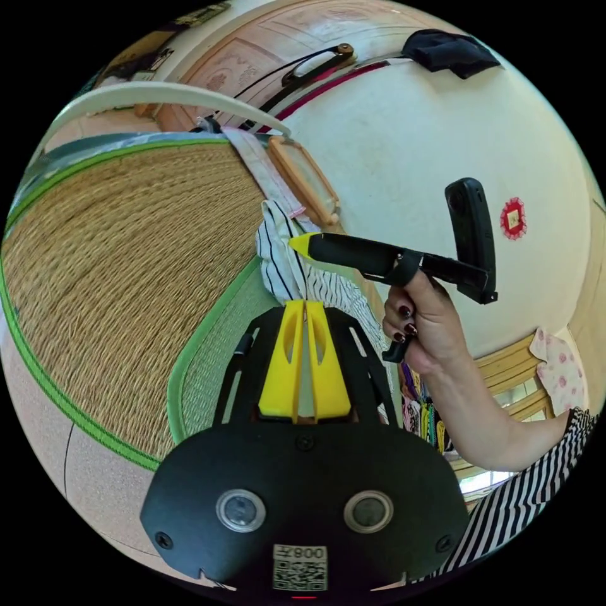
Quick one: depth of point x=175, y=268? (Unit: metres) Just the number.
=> 0.246
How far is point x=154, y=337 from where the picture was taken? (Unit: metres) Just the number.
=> 0.195
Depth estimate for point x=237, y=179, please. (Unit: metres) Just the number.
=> 0.423
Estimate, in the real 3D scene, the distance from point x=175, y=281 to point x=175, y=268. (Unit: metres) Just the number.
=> 0.024
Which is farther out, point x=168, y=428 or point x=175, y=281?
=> point x=175, y=281
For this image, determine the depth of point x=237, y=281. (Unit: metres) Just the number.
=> 0.346
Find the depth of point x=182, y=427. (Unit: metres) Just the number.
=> 0.181
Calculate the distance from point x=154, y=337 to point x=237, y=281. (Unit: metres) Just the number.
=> 0.193
